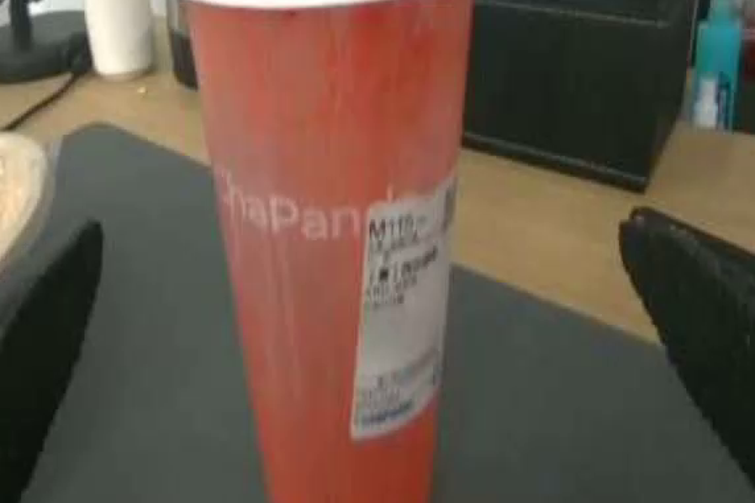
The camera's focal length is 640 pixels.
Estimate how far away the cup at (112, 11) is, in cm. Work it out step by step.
Actual size ≈ 6.8 cm
Opposite edges: (85, 15), (150, 6)
Size in the image = √((150 - 85)² + (15 - 6)²) = 66 px
Depth = focal length · actual size / size in the image = 640 · 6.8 / 66 = 65.9 cm
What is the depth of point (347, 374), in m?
0.180
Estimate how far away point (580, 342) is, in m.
0.329
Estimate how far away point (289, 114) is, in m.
0.147
